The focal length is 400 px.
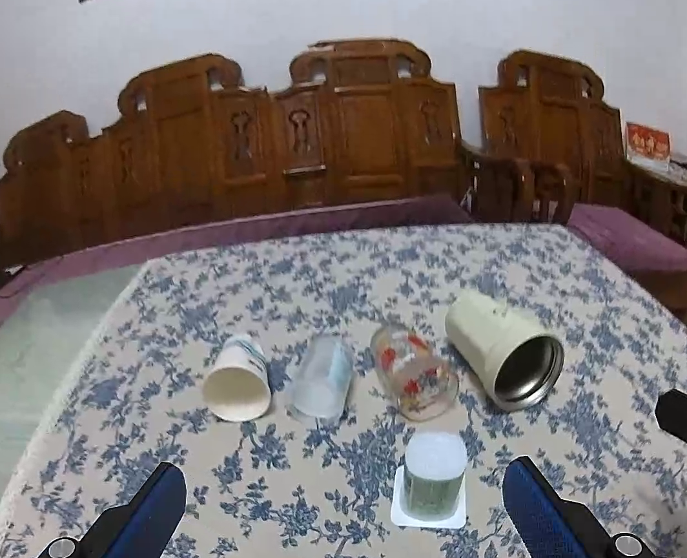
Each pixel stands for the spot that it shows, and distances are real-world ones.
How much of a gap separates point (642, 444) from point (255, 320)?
53.3cm

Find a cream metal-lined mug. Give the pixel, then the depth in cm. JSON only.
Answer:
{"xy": [505, 349], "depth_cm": 34.8}

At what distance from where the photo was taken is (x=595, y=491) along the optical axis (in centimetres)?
26.9

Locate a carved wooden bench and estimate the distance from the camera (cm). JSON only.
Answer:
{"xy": [347, 133], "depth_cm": 143.9}

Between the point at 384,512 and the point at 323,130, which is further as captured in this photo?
the point at 323,130

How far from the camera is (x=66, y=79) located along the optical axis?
1295 millimetres

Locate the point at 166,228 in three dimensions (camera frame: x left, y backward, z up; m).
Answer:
(0.714, -1.498, 0.226)

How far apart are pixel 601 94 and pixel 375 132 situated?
41.88 inches

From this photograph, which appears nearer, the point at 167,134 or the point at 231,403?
the point at 231,403

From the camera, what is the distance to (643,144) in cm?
140.1

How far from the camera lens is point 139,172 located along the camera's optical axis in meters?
1.437

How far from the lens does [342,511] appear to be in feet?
0.946

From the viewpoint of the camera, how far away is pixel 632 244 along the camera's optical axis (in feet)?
3.313

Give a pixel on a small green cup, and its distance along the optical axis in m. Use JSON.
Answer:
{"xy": [435, 478], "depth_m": 0.248}

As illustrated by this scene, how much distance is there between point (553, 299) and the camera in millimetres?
573

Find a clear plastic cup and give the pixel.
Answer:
(324, 383)

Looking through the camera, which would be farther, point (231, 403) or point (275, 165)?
point (275, 165)

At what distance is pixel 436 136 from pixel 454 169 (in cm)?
14.7

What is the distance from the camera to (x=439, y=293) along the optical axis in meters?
0.606

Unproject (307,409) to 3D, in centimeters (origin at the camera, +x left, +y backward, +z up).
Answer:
(3.8, -38.7, -13.2)

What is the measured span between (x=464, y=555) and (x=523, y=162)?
95.4 cm

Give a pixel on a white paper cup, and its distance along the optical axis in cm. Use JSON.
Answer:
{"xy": [238, 386], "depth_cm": 38.1}
